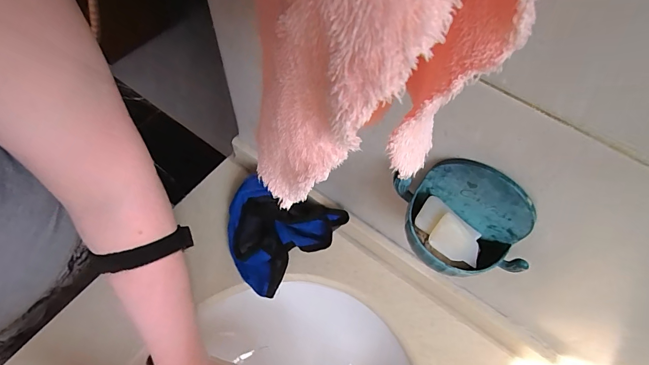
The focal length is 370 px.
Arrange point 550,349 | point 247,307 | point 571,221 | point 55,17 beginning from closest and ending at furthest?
point 55,17 → point 571,221 → point 550,349 → point 247,307

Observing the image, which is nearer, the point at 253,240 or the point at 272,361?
the point at 253,240

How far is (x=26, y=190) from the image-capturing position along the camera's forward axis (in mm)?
357

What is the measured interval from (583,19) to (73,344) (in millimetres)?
559

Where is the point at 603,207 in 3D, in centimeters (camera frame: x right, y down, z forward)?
(18.4, 1.6, 24.4)

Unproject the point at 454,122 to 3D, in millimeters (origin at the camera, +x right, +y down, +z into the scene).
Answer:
(94, -43, 269)

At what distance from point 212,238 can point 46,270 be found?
0.19 metres

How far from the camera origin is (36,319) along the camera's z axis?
1.569ft

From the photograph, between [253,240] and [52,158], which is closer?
[52,158]

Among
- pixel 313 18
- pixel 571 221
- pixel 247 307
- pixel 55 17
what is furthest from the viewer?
pixel 247 307

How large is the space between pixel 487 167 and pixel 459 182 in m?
0.03

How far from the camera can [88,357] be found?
432 millimetres

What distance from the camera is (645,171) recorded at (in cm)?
21.0

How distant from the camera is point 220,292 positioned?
46.8 centimetres

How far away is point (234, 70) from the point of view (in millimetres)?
412

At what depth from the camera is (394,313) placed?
18.32 inches

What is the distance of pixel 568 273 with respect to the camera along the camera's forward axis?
0.30m

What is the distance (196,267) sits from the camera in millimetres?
477

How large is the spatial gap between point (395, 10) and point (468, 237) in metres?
0.29

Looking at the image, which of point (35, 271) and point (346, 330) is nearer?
point (35, 271)

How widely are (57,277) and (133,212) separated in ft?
0.76

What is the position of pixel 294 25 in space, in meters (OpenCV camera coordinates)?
(-0.007, -0.038, 0.090)

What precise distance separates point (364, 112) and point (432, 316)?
0.44 metres
